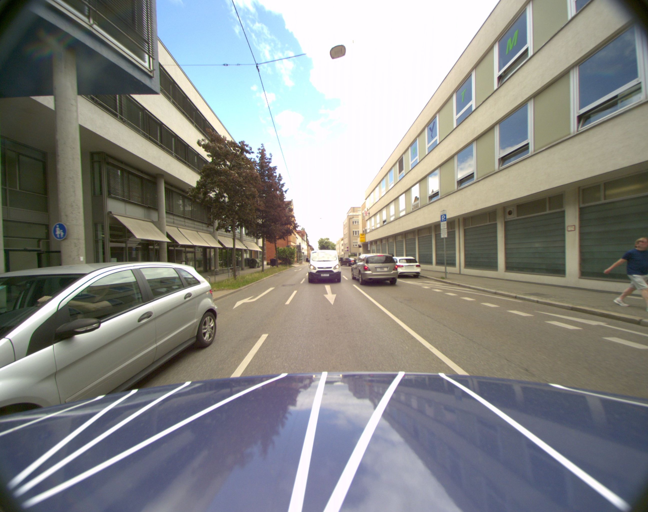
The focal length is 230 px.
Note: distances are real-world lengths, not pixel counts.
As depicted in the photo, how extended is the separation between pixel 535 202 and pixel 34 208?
23.5 metres

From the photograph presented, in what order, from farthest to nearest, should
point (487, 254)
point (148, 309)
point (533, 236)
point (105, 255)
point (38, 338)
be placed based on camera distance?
point (487, 254) → point (105, 255) → point (533, 236) → point (148, 309) → point (38, 338)

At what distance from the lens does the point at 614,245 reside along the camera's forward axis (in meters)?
7.53

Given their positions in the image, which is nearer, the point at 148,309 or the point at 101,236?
the point at 148,309

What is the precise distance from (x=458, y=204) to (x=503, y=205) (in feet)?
11.7

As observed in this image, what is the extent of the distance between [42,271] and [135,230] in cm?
413

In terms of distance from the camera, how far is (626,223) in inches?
283

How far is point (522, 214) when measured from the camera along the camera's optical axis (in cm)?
1091

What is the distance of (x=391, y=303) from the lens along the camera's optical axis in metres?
7.90

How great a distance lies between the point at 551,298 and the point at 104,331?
11.1 metres

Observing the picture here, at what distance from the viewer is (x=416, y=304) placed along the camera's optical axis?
7700 mm

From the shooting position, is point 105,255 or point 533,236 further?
point 105,255

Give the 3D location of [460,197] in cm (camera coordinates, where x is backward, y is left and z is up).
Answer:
(-1405, -833, 375)

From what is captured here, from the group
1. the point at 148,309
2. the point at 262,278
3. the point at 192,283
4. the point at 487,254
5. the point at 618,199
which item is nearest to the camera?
the point at 148,309

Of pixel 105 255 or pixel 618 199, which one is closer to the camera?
pixel 618 199

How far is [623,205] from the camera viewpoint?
7.26 metres

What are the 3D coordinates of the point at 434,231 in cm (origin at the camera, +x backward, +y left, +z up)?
(-1925, -921, 229)

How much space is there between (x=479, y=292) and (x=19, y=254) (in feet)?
65.3

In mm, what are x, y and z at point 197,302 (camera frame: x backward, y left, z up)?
(-3995, 2242, -779)

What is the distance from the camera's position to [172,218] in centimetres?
1626

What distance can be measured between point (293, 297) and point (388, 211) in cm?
2359

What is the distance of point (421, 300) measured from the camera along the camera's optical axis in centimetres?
829

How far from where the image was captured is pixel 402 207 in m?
25.7
